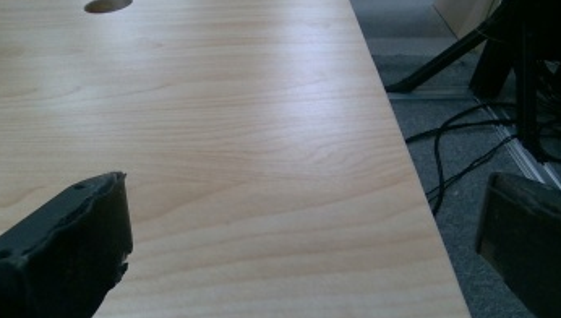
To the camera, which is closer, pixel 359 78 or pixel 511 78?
pixel 359 78

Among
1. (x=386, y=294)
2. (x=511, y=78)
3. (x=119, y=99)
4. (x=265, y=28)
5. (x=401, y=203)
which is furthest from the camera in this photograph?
(x=511, y=78)

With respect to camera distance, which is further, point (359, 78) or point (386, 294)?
point (359, 78)

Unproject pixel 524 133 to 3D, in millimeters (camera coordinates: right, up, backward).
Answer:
(755, 77, -1099)

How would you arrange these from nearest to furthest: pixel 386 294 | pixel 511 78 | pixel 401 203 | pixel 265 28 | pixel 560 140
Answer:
pixel 386 294, pixel 401 203, pixel 265 28, pixel 560 140, pixel 511 78

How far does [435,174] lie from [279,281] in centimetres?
101.8

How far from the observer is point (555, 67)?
120.6 cm

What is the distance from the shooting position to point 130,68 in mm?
268

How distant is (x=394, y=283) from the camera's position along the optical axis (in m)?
0.141

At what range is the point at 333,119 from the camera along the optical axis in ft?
0.713

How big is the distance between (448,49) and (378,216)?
4.143 ft

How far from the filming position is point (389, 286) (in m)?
0.140

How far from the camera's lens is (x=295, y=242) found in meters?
0.155

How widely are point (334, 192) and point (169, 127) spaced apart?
110 mm

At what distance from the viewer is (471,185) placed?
1017 millimetres

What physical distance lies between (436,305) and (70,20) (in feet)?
1.270

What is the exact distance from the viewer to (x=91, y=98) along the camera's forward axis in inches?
9.52

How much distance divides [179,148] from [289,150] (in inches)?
2.49

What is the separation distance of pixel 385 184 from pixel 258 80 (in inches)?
4.78

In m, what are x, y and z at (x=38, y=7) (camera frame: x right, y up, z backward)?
(-0.258, 0.161, -0.369)

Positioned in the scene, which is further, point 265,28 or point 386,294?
point 265,28

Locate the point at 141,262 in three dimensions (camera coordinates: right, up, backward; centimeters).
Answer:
(-6.0, -4.4, -14.9)

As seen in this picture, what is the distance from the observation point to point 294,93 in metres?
0.239
